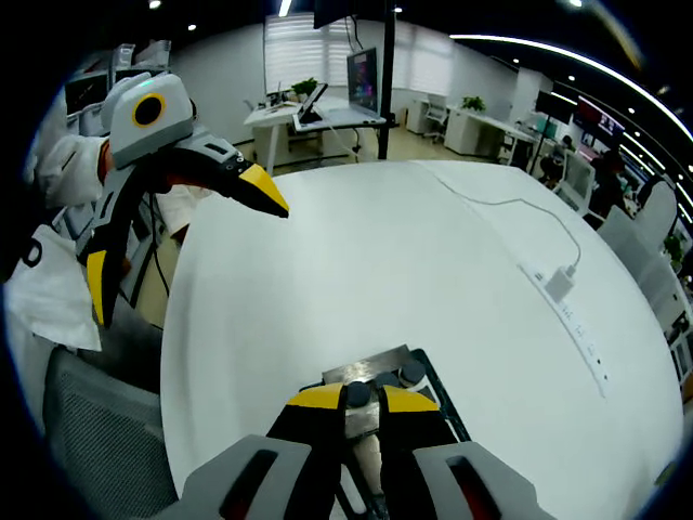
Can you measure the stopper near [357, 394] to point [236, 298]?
Around 20.9cm
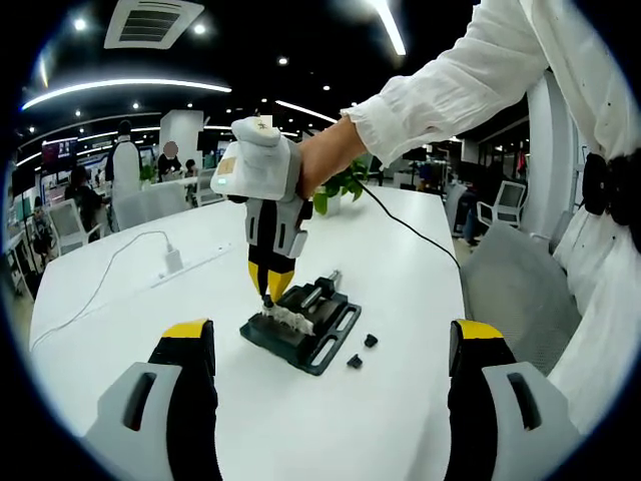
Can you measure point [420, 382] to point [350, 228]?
Around 59.1cm
